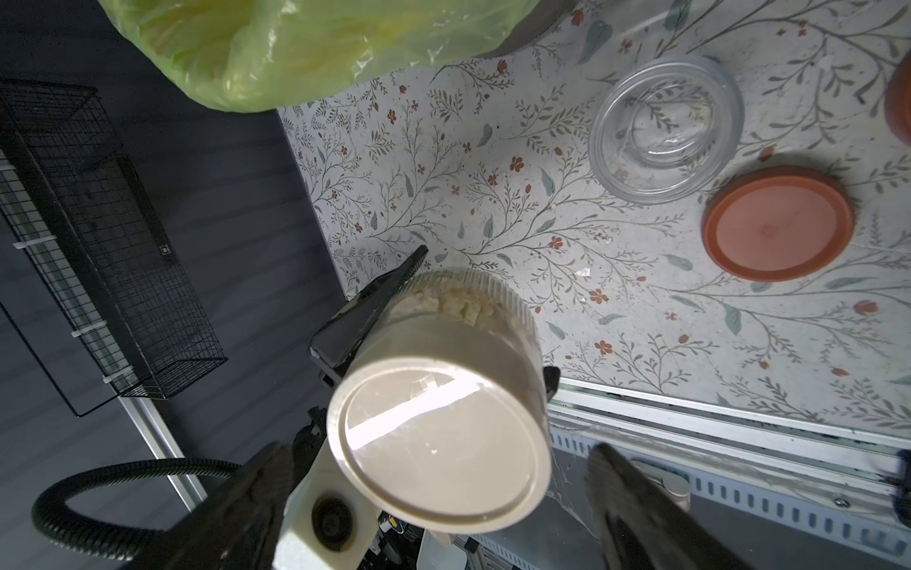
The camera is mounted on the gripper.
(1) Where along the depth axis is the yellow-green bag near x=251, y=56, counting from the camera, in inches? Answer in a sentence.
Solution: The z-distance from the camera to the yellow-green bag near x=251, y=56 is 4.7 in.
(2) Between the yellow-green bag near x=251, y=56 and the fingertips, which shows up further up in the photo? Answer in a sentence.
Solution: The yellow-green bag near x=251, y=56 is further up in the photo.
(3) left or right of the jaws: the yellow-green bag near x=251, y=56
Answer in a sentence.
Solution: Relative to my fingers, the yellow-green bag near x=251, y=56 is on my left.
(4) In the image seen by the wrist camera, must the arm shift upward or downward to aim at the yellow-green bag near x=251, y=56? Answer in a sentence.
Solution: In the camera picture, the jaws need to travel toward the yellow-green bag near x=251, y=56 by going up.
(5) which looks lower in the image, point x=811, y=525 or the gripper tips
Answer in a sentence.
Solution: In the image, point x=811, y=525 appears lower than the gripper tips.
